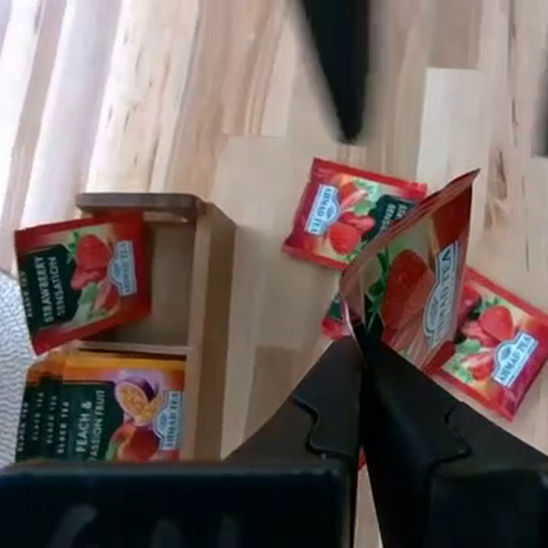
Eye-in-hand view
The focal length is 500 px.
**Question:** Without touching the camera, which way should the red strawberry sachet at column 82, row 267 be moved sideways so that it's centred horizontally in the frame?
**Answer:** right

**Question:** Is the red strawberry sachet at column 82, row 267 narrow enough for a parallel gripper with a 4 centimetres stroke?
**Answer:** no

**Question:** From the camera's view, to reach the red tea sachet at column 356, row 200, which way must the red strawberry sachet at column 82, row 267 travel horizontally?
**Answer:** right

